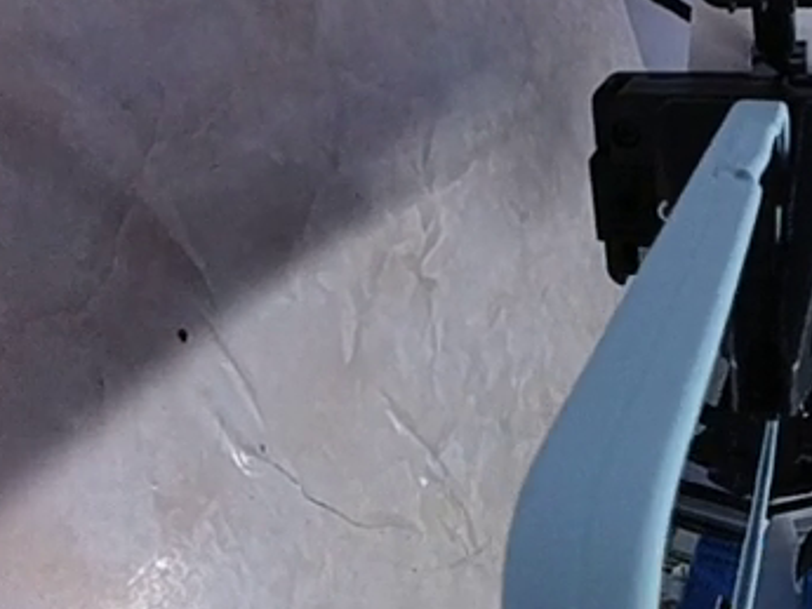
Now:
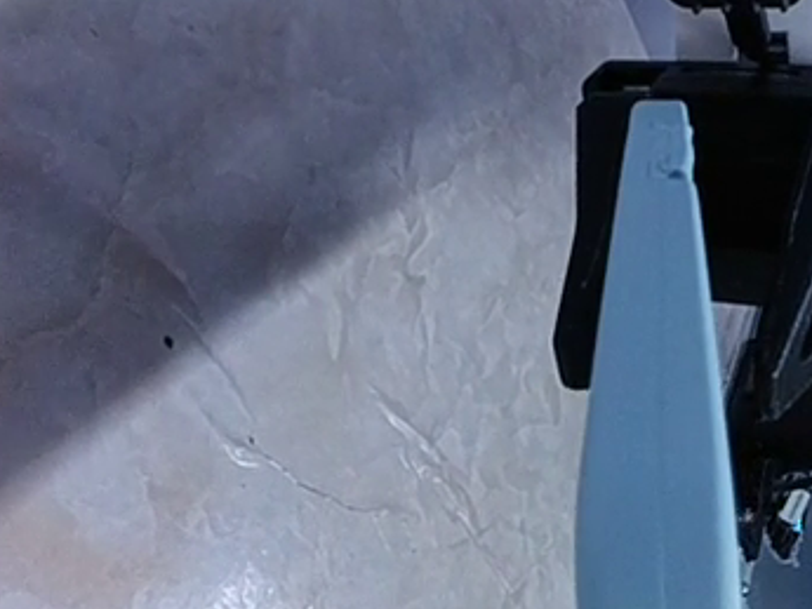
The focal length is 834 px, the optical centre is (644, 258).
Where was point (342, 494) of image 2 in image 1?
[349, 509]
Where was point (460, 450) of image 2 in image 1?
[461, 464]
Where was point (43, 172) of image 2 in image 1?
[60, 133]
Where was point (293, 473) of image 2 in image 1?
[302, 486]
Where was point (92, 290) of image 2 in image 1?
[105, 272]
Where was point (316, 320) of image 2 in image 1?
[331, 320]
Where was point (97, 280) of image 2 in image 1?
[111, 261]
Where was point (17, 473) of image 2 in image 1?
[14, 479]
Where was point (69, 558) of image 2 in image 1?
[68, 577]
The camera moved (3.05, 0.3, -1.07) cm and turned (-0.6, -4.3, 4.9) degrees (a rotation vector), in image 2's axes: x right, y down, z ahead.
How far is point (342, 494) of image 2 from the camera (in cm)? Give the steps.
In image 1: (349, 509)
Lens distortion: too large to triangulate
Depth by eye ≈ 22.9 cm
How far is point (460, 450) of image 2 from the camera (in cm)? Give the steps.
In image 1: (461, 464)
Lens distortion: too large to triangulate
Depth by eye ≈ 28.9 cm
